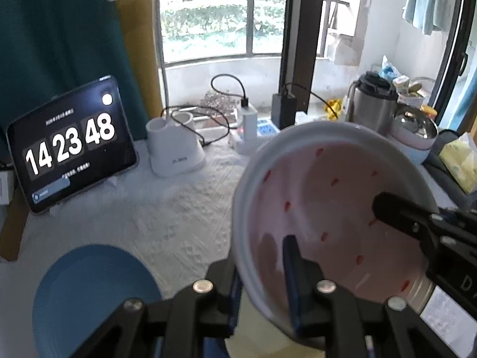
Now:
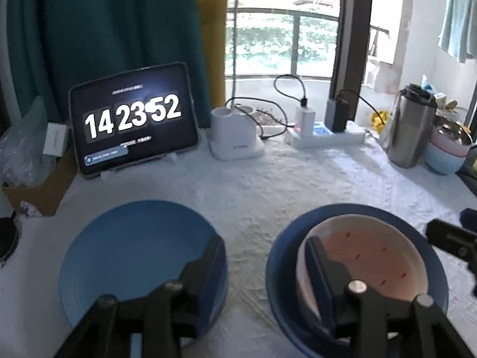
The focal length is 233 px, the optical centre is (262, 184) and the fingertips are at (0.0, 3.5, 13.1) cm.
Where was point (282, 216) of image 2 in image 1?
[223, 241]
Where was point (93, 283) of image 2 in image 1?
[62, 334]
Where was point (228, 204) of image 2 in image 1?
[168, 232]
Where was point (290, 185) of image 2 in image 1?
[232, 201]
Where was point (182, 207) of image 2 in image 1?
[119, 251]
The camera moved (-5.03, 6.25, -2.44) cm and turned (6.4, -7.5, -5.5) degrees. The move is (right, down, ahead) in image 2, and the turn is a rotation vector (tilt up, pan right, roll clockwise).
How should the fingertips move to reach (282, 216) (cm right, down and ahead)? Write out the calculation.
Match in image 1: (223, 241)
Lens distortion: small
Without the rotation = (223, 241) rotated by (-6.4, 7.5, 5.5) degrees = (246, 266)
Disparity in y = 266 - 216 = 50 px
Pixels from centre = 266 - 184 = 82 px
Depth = (focal length * move down - pixels from centre * move ahead) / disparity = (233 * 6.25 - 82 * (-2.44)) / 50 = (1456.25 - (-200.08)) / 50 = 1656.33 / 50 = 33.1 cm
Right of the camera = (x - centre x) * depth / focal length = (282 - 262) * 33.1 / 233 = 2.8 cm
Down from the camera = (y - centre y) * depth / focal length = (216 - 184) * 33.1 / 233 = 4.5 cm
Offset = (right, down, depth) - fingertips = (2.8, 4.5, 33.1) - (0.0, 3.5, 13.1) = (2.8, 1.0, 20.0) cm
Between the fingers? no
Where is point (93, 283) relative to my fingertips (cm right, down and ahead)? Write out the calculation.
Match in image 1: (62, 334)
Lens distortion: too large to triangulate
Estimated depth ≈ 19.6 cm
Right of the camera ≈ -19.2 cm
Down from the camera ≈ 11.2 cm
Offset = (right, down, depth) - fingertips = (-19.2, 11.2, 19.6) - (0.0, 3.5, 13.1) = (-19.2, 7.7, 6.5) cm
Between the fingers? no
